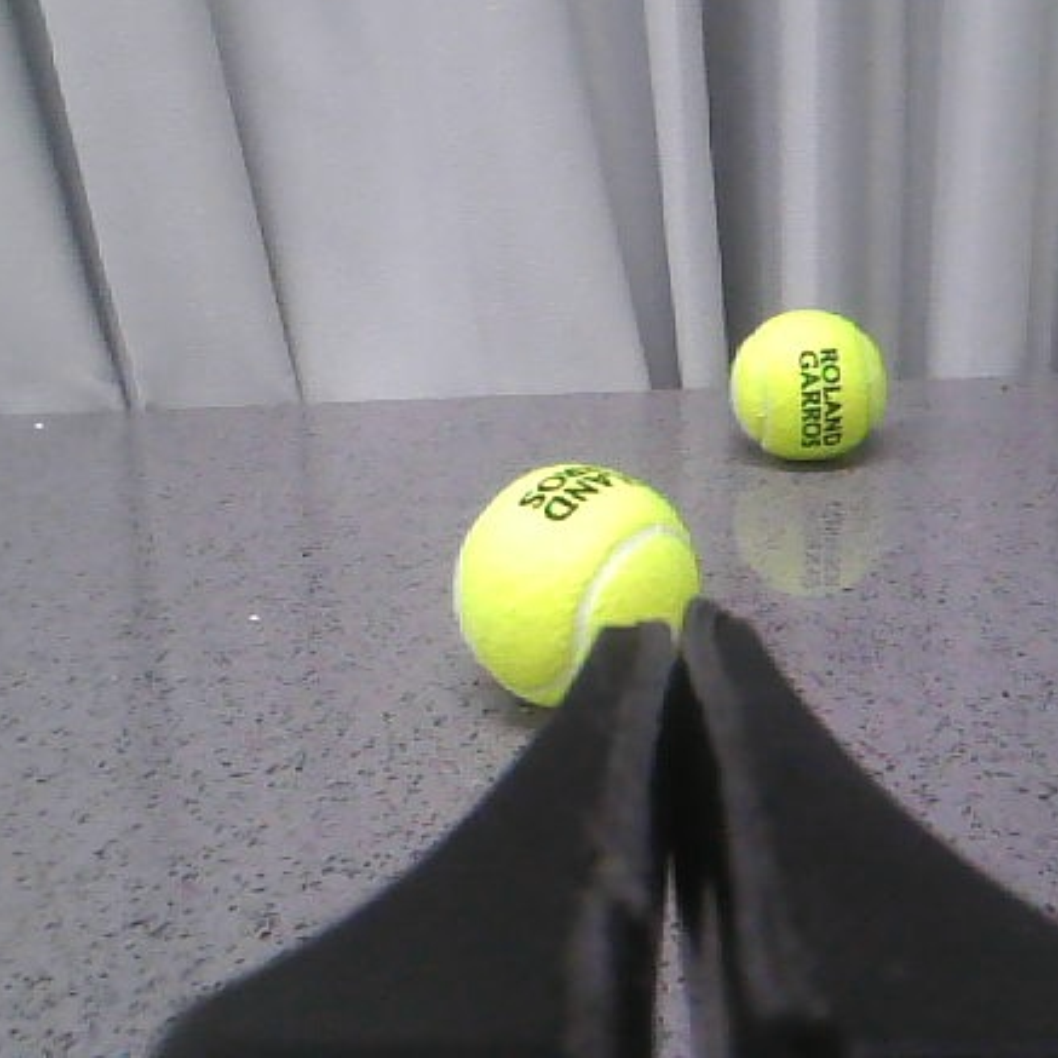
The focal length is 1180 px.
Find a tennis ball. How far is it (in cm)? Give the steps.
Position in the image: (575, 582)
Edge pixels: (463, 637), (673, 507)
Apparent size = sqrt((673 - 463)^2 + (637 - 507)^2) = 247 px
True size: about 6.8 cm
Depth = focal length * true size / apparent size = 1180 * 6.8 / 247 = 32.5 cm
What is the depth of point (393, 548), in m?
0.465
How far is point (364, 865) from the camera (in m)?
0.276
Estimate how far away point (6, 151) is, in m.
0.629
